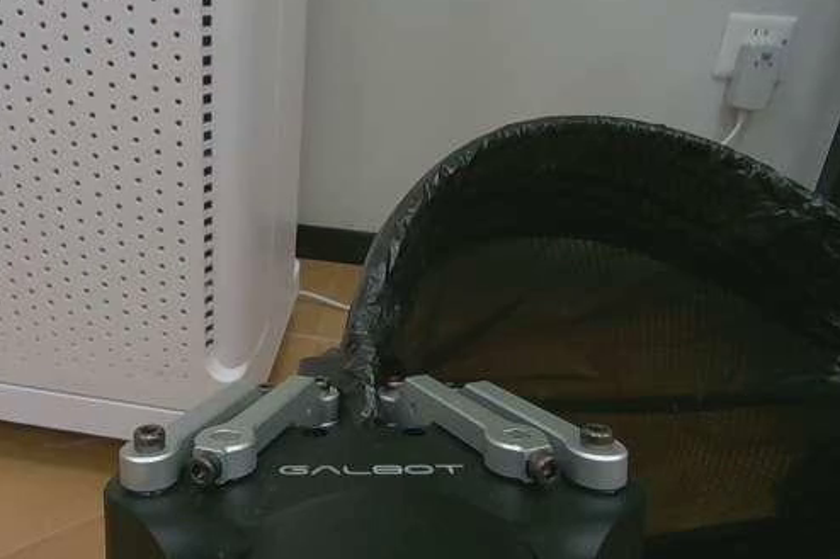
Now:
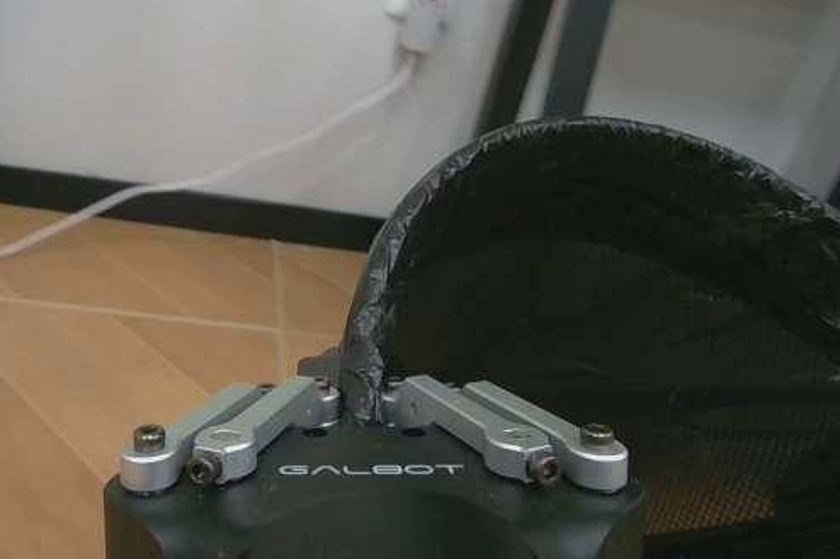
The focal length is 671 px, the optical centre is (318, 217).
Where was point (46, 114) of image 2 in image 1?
[389, 187]
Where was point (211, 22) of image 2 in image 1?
[539, 98]
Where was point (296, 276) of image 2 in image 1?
hidden
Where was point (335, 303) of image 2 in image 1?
hidden
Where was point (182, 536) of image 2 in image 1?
on the gripper
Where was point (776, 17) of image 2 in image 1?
out of view
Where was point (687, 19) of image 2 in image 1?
out of view
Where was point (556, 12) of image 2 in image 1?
out of view
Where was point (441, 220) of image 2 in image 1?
on the gripper
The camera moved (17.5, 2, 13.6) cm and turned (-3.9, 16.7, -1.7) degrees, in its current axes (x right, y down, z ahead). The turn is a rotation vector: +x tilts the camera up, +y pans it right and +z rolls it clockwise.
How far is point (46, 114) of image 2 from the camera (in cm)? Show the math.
Match in image 1: (389, 187)
Lens distortion: small
With the camera's turn undone = (389, 187) rotated by (3.9, -16.7, 1.7) degrees = (193, 139)
Disparity in x = 193 - 46 = 147 px
Pixels from centre = 193 - 318 = -125 px
Depth = (focal length * move right - pixels from centre * move ahead) / disparity = (671 * 17.5 - (-125) * 13.6) / 147 = (11742.5 - (-1700)) / 147 = 13442.5 / 147 = 91.4 cm
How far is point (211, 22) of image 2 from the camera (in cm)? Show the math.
Match in image 1: (539, 98)
Lens distortion: small
With the camera's turn undone = (539, 98) rotated by (3.9, -16.7, 1.7) degrees = (341, 61)
Disparity in x = 341 - 211 = 130 px
Pixels from centre = 341 - 318 = 23 px
Depth = (focal length * move right - pixels from centre * move ahead) / disparity = (671 * 17.5 - 23 * 13.6) / 130 = (11742.5 - 312.8) / 130 = 11429.7 / 130 = 87.9 cm
